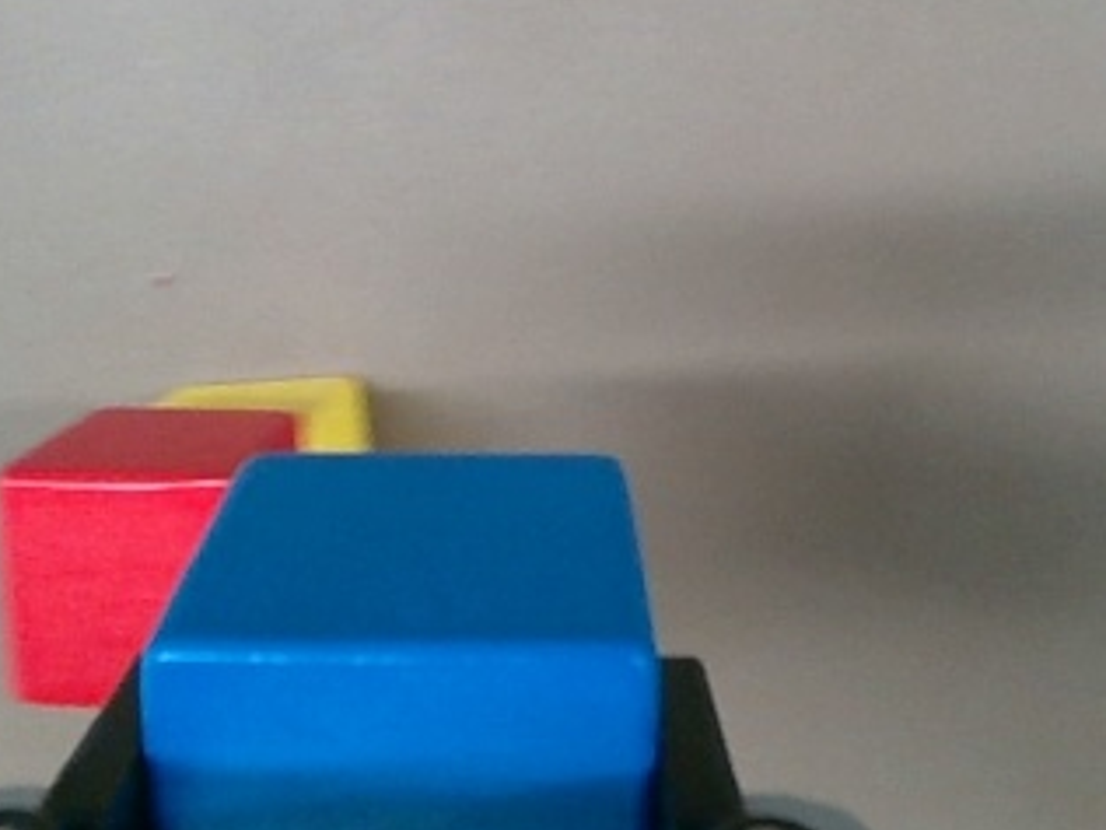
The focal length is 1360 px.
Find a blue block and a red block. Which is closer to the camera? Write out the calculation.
Blue block: pixel (404, 681), depth ~ 12.0 cm
Red block: pixel (106, 506), depth ~ 25.1 cm
Comparison: 12.0 < 25.1
Closer to the camera: blue block
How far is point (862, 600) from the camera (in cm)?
33.7
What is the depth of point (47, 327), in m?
0.348
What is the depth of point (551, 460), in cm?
16.1
